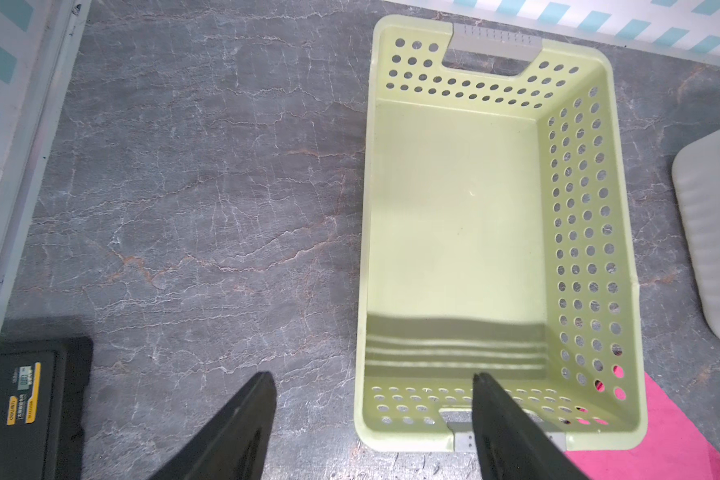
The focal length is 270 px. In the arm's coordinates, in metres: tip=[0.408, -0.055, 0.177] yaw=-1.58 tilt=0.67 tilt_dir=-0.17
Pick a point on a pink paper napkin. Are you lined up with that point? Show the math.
Pink paper napkin: pixel (659, 442)
Where the gripper would land if lowered vertically: (346, 329)
Error right in the image: about 0.316 m
Error up in the image: about -0.108 m
Image right, in the arm's axes = (cos(yaw), sin(yaw)) = (cos(-1.58), sin(-1.58)) = (-0.009, -1.000)
Image up, in the arm's axes = (-sin(yaw), cos(yaw)) = (1.000, -0.009)
Move = error right * image right + error up * image up = 0.316 * (-0.009, -1.000) + (-0.108) * (1.000, -0.009) = (-0.111, -0.315) m
Target = tip + move = (0.408, -0.055) + (-0.111, -0.315) = (0.297, -0.370) m
Length of the move = sqrt((-0.111)^2 + (-0.315)^2) = 0.334 m
Lined up (within 0.02 m)? 0.334 >= 0.02, so no
